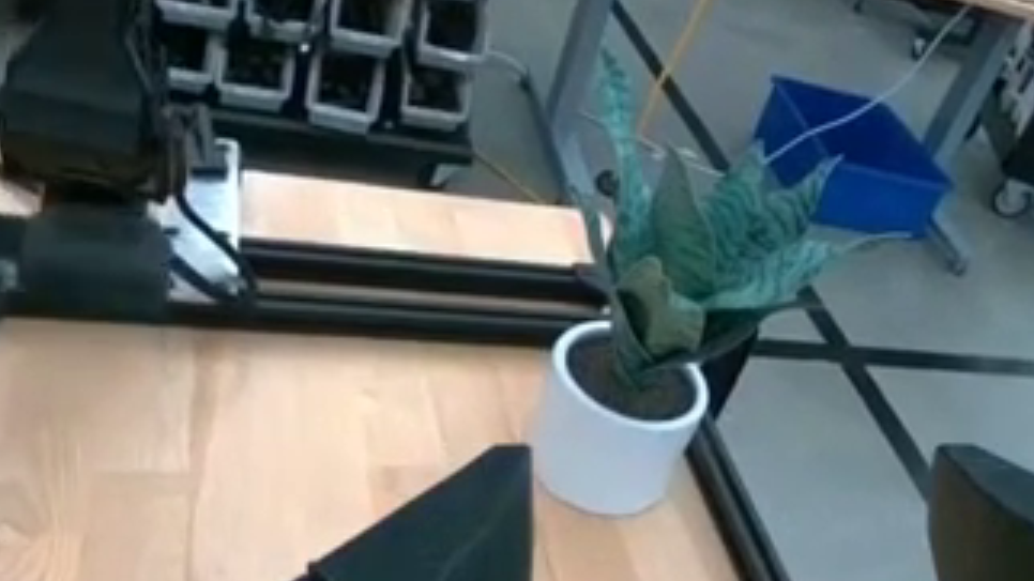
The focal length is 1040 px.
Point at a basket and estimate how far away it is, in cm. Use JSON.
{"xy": [884, 190], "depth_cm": 288.0}
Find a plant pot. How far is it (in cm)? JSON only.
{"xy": [605, 457], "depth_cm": 58.9}
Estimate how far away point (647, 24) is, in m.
3.719
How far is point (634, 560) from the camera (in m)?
0.591
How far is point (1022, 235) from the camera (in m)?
3.330
